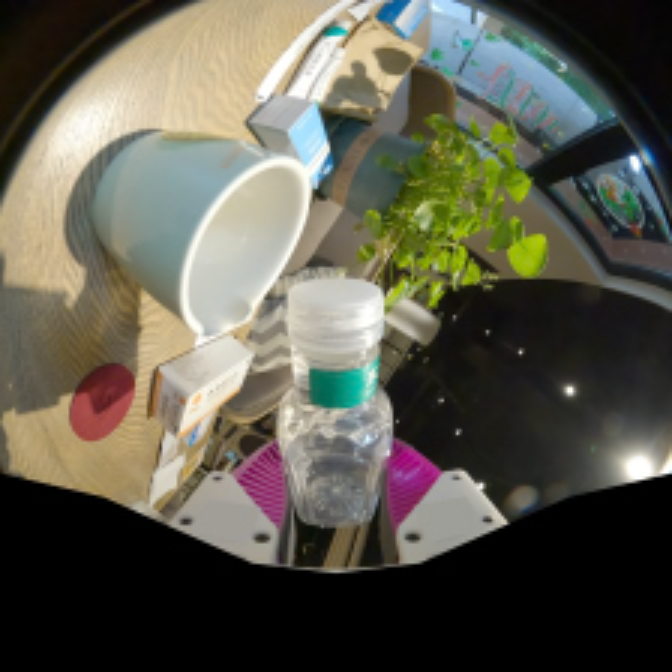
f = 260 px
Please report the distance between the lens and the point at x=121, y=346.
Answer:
The point at x=121, y=346 appears at a camera distance of 6.3 inches.
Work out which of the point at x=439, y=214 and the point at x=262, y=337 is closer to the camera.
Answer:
Between the point at x=439, y=214 and the point at x=262, y=337, the one that comes first in depth is the point at x=439, y=214.
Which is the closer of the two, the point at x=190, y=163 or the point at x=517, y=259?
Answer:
Of the point at x=190, y=163 and the point at x=517, y=259, the shallower in depth is the point at x=190, y=163.
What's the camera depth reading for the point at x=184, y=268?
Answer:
The distance from the camera to the point at x=184, y=268 is 2.6 inches.
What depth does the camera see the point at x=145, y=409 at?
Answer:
Along the camera's viewing axis, the point at x=145, y=409 is 9.2 inches out.
